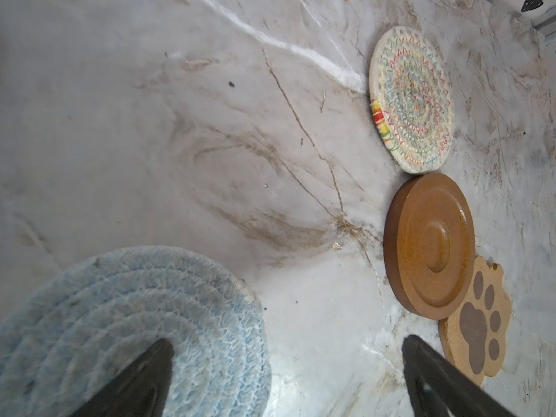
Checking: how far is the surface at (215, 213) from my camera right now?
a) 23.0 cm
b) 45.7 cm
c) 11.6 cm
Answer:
c) 11.6 cm
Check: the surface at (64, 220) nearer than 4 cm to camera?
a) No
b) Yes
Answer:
a) No
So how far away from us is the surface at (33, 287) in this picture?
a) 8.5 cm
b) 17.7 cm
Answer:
a) 8.5 cm
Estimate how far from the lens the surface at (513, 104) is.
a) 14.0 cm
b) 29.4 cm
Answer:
b) 29.4 cm
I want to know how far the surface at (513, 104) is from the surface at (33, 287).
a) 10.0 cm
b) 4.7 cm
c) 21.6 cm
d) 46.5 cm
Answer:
d) 46.5 cm
